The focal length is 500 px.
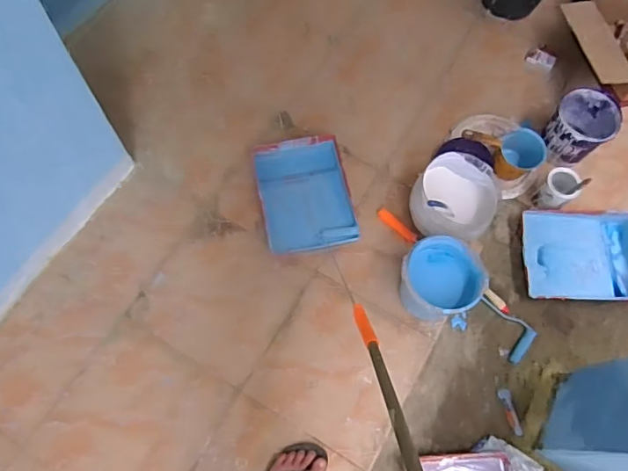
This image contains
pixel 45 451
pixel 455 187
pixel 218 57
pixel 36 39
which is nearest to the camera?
pixel 36 39

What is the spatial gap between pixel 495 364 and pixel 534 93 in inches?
39.98

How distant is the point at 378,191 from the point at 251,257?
46.5 centimetres

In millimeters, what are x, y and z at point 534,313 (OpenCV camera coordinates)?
(667, 236, 1511)

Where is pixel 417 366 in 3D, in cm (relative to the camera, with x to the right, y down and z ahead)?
(29.9, 38.0, 144.3)

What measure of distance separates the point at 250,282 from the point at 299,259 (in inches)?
6.49

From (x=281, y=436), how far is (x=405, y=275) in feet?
1.812

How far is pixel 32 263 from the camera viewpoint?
144.2 centimetres

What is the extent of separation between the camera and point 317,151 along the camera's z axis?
5.325 ft

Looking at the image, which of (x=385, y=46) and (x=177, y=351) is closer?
(x=177, y=351)

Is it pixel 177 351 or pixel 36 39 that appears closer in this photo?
pixel 36 39

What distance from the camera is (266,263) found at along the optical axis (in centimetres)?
152.0

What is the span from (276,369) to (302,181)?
0.578 m

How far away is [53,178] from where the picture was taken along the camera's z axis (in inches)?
53.45

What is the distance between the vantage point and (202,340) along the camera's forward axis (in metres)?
1.459

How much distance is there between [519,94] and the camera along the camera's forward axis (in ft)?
6.011

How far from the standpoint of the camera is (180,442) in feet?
4.402

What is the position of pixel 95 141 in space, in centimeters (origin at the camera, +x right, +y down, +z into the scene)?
(-61.9, -26.5, 141.3)

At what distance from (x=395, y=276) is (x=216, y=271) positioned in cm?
54.8

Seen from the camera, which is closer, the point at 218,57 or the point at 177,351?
the point at 177,351

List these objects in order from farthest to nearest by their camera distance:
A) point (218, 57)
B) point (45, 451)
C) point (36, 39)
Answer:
point (218, 57) → point (45, 451) → point (36, 39)

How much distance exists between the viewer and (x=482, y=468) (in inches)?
51.99

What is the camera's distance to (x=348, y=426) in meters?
1.374
